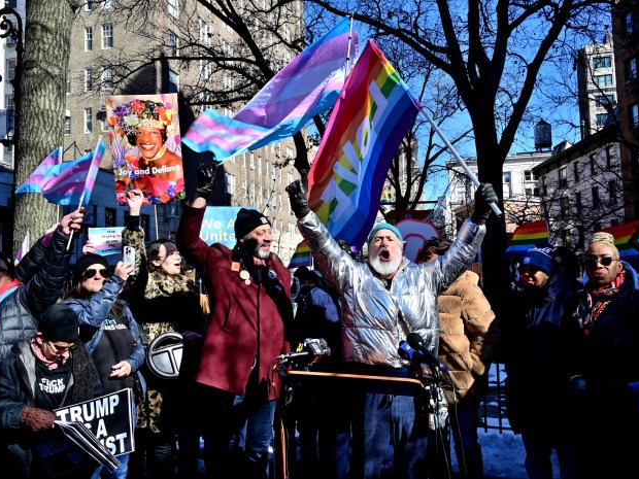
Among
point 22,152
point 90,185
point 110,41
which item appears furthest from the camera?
point 110,41

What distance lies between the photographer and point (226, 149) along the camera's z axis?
16.2ft

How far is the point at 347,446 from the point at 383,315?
4.02 ft

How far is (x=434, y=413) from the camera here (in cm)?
350

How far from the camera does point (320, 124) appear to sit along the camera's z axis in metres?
15.1

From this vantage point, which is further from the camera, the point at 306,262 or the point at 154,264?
the point at 306,262

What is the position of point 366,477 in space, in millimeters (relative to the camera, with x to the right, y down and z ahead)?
(298, 1511, 4235)

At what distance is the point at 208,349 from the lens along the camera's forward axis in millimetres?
4584

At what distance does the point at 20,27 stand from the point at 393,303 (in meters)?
8.59

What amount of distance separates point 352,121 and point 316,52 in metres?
0.65

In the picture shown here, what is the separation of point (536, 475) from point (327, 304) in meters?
2.12

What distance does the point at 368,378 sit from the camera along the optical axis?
4169mm

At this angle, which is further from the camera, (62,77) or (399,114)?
(62,77)

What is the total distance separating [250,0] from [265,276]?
12.0 meters

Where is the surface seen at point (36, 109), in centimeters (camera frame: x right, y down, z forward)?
(-329, -151, 776)

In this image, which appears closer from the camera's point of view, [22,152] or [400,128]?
[400,128]

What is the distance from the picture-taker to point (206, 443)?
4.99 metres

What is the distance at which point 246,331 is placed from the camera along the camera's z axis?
15.3ft

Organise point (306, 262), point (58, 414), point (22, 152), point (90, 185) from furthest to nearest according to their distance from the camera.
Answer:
point (306, 262) → point (22, 152) → point (90, 185) → point (58, 414)

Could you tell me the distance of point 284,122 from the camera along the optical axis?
17.5ft

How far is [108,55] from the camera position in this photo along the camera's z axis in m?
41.6

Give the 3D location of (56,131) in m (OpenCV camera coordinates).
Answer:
(-3.13, -1.29, 7.92)

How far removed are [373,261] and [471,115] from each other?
7.56m
